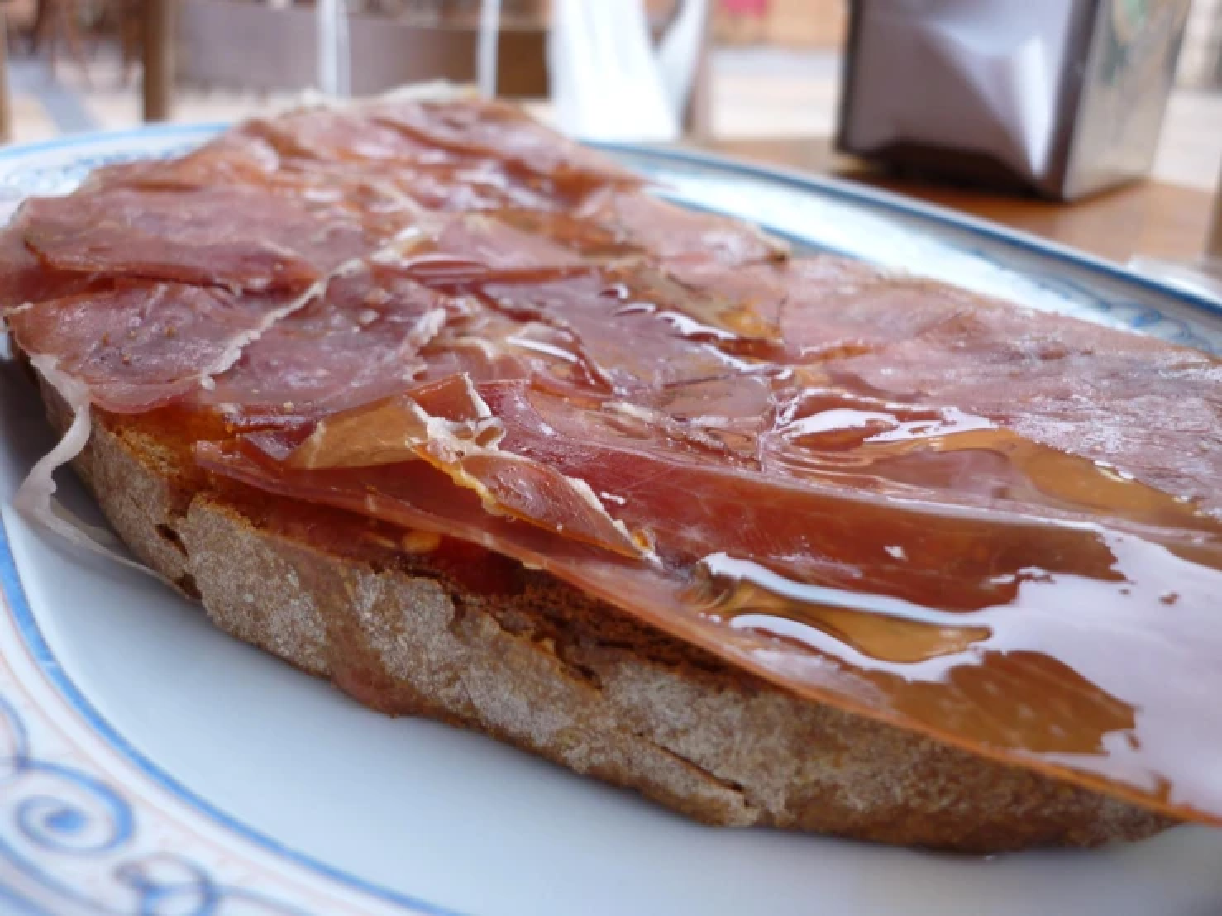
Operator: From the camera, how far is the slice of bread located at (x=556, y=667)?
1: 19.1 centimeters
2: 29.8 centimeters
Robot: 1
